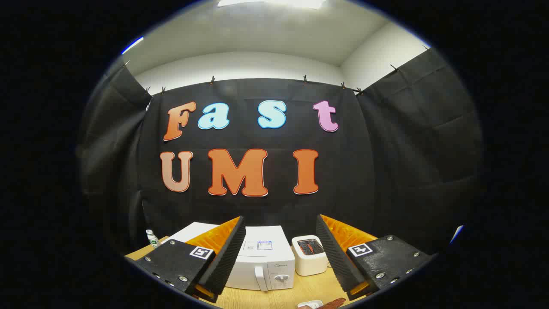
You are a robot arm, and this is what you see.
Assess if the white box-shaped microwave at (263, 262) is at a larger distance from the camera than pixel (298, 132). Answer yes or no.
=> no
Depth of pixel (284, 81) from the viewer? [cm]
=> about 91.9 centimetres
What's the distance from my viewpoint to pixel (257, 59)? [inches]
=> about 57.6 inches
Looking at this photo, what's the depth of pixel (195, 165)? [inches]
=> about 28.9 inches
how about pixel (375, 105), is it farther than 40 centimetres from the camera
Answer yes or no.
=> yes
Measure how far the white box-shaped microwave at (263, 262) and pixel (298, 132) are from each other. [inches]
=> about 30.4 inches
